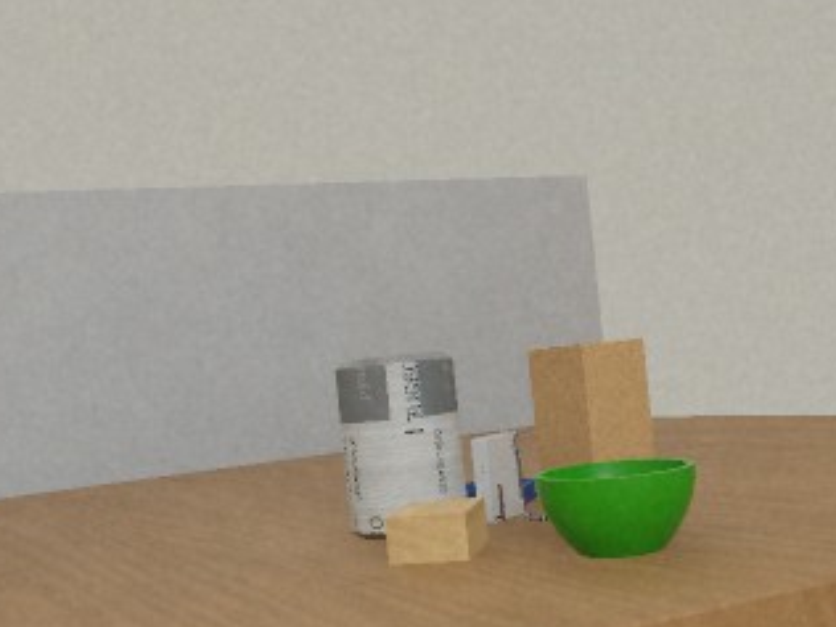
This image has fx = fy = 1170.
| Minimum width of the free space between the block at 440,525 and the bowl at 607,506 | 0.039 metres |
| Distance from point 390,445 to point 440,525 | 0.098 metres |
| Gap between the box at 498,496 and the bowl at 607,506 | 0.104 metres |
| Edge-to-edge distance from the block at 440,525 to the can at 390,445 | 0.022 metres |
